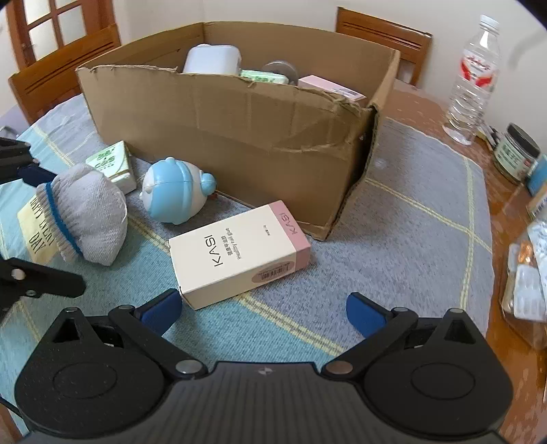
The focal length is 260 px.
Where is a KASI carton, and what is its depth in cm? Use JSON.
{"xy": [239, 249], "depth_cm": 14.0}
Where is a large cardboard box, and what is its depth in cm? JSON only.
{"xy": [232, 137], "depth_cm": 13.7}
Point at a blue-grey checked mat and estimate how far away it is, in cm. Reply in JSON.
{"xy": [410, 222], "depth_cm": 18.5}
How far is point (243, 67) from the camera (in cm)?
30.7
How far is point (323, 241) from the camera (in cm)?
17.1
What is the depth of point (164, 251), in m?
0.166
